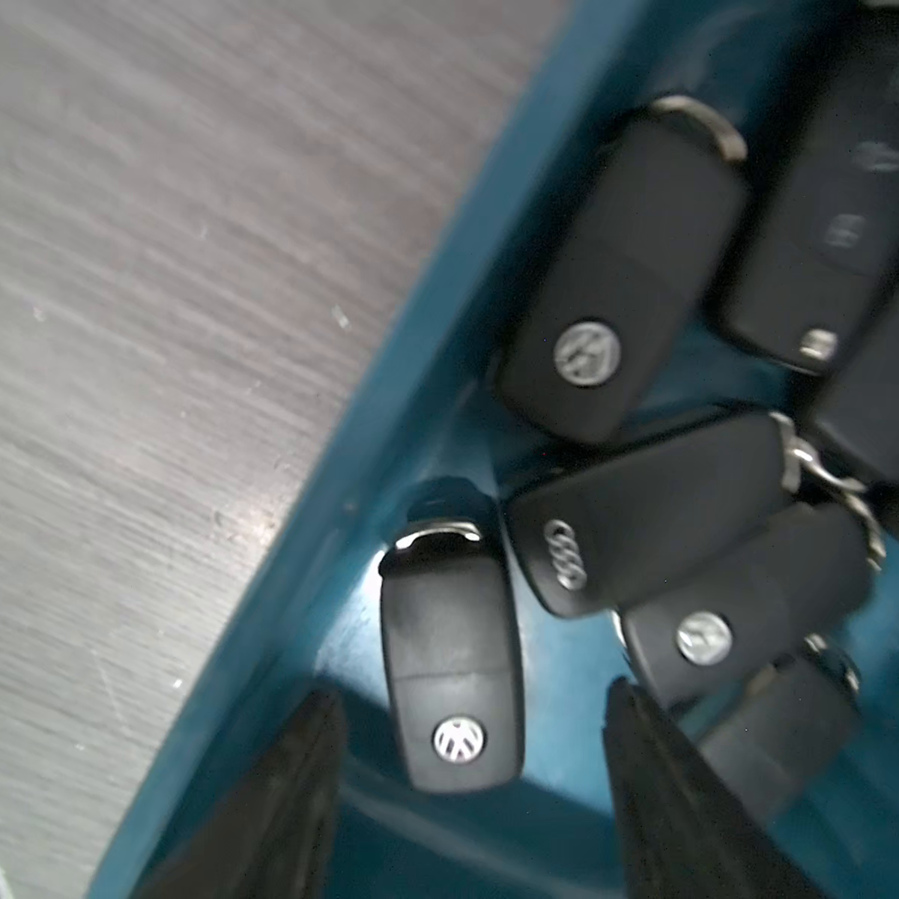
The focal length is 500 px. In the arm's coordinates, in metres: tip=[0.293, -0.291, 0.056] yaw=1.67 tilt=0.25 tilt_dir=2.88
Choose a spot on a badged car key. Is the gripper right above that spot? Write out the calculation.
Badged car key: pixel (452, 662)
Where the gripper would land: (455, 650)
Offset right in the image ≈ -0.001 m
Offset up in the image ≈ -0.003 m
Image right, in the arm's axes = (cos(yaw), sin(yaw)) = (cos(1.67), sin(1.67)) = (-0.099, 0.995)
Image up, in the arm's axes = (-sin(yaw), cos(yaw)) = (-0.995, -0.099)
Move = offset right × image right + offset up × image up = -0.001 × (-0.099, 0.995) + (-0.003) × (-0.995, -0.099) = (0.003, -0.001) m
Goal = tip + move = (0.293, -0.291) + (0.003, -0.001) = (0.296, -0.292) m
Distance to move = √(0.003² + (-0.001)²) = 0.003 m
Lined up (within 0.02 m)? 0.003 < 0.02, so yes
